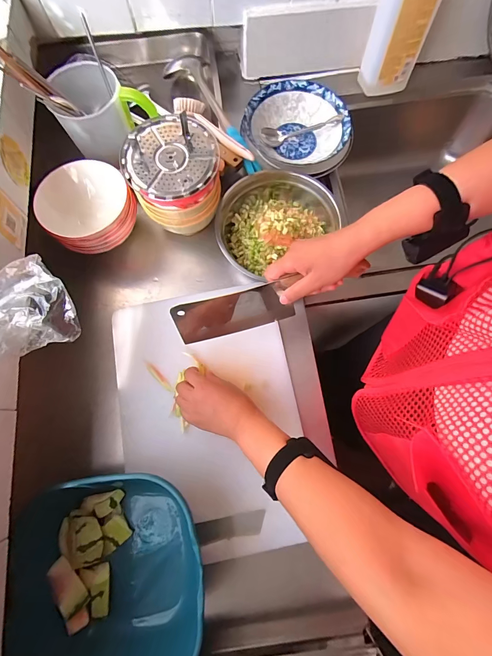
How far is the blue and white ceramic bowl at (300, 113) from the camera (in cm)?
62.3
